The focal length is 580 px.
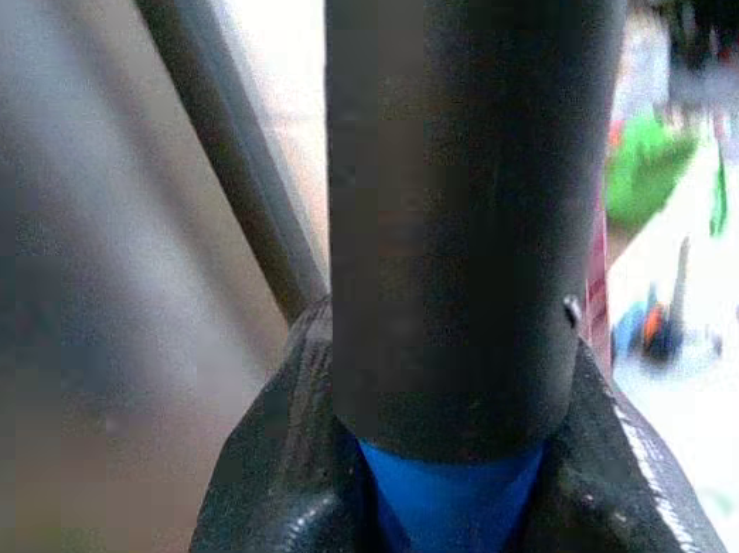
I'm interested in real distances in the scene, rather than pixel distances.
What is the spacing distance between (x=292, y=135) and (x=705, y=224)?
76.4 centimetres

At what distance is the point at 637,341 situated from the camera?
1.140 m

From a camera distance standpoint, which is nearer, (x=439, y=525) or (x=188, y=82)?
(x=439, y=525)

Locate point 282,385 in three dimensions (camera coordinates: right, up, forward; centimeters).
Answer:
(-1.0, -1.3, 6.8)

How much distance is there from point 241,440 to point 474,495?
0.026 metres

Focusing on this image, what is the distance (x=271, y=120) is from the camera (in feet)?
2.402

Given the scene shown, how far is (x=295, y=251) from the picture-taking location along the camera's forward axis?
0.810 meters

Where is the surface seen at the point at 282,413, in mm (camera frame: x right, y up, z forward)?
(-10, -15, 65)

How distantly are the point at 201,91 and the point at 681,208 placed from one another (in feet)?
2.460

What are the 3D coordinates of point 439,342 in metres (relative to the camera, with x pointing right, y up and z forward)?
(0.007, -0.006, 0.053)

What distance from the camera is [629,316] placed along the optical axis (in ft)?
3.547

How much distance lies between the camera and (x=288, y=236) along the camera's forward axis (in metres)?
0.792

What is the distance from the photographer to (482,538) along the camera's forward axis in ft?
0.204

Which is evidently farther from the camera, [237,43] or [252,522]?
[237,43]

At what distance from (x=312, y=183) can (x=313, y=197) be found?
23 millimetres

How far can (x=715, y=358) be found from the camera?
1096 mm

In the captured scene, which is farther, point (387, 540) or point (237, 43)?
point (237, 43)

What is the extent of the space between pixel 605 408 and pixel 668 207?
0.941 meters

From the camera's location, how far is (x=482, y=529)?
0.062 m

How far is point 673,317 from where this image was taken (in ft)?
3.705

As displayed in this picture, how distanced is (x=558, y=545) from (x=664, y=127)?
109.3 centimetres
